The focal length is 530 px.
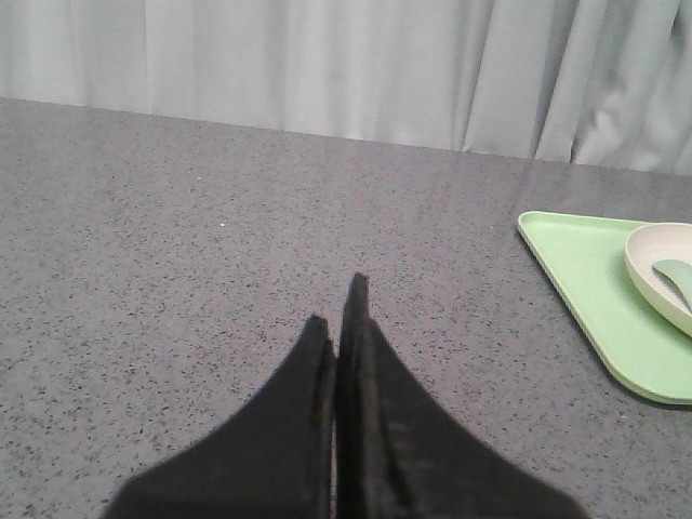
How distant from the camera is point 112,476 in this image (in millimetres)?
276

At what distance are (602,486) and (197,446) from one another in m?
0.316

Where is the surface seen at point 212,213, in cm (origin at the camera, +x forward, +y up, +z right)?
(52.6, 2.2, -13.3)

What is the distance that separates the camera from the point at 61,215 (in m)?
0.485

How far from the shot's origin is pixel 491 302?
1.488 ft

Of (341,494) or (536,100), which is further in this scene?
(536,100)

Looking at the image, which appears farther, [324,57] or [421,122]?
[421,122]

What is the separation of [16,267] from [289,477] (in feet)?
1.417

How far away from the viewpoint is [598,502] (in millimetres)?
300

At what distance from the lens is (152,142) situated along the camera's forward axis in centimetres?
65.9

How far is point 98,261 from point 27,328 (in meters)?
0.087

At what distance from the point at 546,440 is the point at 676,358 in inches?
6.25

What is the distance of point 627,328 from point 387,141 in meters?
0.429

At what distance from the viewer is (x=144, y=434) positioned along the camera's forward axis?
30.0 cm

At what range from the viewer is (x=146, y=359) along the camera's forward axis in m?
0.349

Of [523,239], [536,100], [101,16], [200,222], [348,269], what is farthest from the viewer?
[536,100]

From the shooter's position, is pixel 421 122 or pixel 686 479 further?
pixel 421 122

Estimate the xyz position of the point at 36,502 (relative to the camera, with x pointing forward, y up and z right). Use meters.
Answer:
(0.259, -0.130, -0.151)

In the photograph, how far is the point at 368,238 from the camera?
0.523 metres

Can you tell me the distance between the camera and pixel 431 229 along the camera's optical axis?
55.6 cm

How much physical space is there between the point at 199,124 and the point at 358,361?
68.6 centimetres

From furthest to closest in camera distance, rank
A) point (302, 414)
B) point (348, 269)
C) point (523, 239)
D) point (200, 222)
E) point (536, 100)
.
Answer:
point (536, 100) > point (523, 239) > point (200, 222) > point (348, 269) > point (302, 414)

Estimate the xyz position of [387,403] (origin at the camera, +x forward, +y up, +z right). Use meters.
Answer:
(0.082, -0.026, 0.006)
